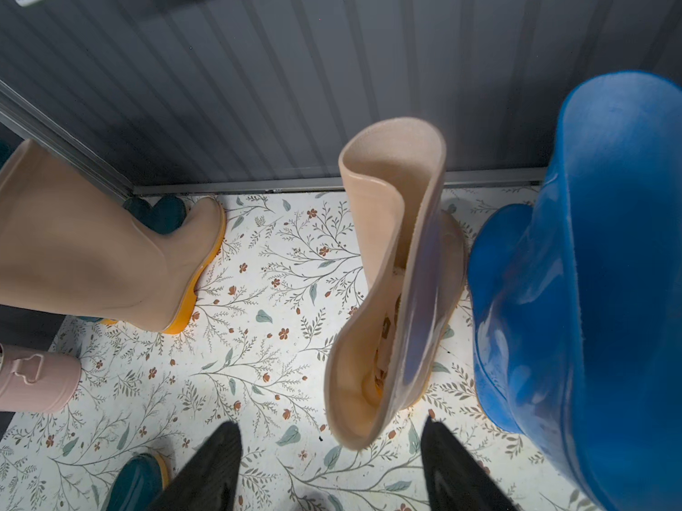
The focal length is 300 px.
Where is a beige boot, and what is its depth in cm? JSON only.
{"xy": [391, 161], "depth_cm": 17.1}
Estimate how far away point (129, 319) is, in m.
0.433
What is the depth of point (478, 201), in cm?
43.0
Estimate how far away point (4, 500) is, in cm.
48.3
